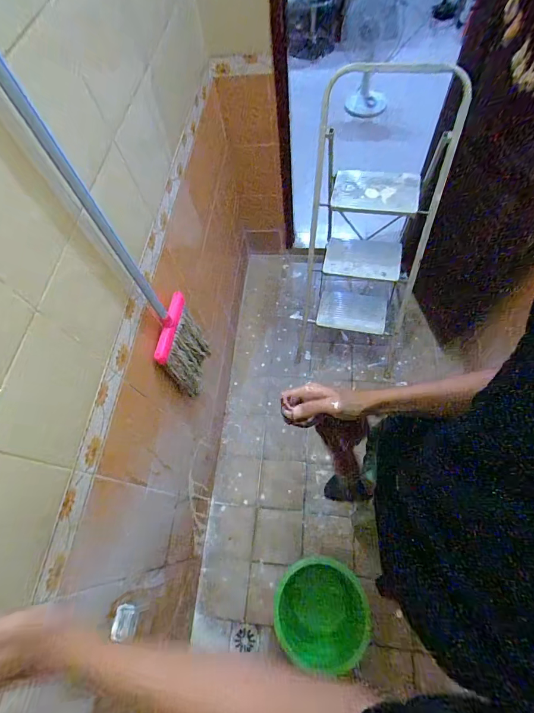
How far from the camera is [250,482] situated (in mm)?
1443

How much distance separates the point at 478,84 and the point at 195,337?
3.455 feet

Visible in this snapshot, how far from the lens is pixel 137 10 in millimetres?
952

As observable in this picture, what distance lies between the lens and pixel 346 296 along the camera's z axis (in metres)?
1.58

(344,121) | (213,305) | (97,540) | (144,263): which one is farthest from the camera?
(344,121)

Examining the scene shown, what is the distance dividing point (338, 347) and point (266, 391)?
1.364 feet

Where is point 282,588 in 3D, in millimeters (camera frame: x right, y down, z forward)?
(47, 727, 1078)

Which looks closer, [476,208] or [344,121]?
[476,208]

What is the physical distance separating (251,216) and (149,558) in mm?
1533

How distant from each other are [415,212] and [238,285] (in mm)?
1083

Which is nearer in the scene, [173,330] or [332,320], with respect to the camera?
[173,330]

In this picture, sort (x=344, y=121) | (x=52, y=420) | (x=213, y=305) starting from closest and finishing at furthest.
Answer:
(x=52, y=420)
(x=213, y=305)
(x=344, y=121)

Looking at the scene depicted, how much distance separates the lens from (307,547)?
1.30m

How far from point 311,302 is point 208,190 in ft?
2.42

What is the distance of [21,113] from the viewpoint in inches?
17.60

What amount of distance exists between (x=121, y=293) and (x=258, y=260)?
1332 millimetres

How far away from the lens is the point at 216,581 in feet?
4.25

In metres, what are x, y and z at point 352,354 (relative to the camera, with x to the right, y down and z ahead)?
(0.417, -0.010, 1.670)

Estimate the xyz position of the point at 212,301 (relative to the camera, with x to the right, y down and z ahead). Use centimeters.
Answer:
(-32.0, -32.4, 202.6)

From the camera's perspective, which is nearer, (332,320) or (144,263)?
(144,263)

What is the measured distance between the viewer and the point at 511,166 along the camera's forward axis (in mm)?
1096

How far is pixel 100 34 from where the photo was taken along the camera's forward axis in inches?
40.54

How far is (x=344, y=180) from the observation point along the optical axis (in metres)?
1.25
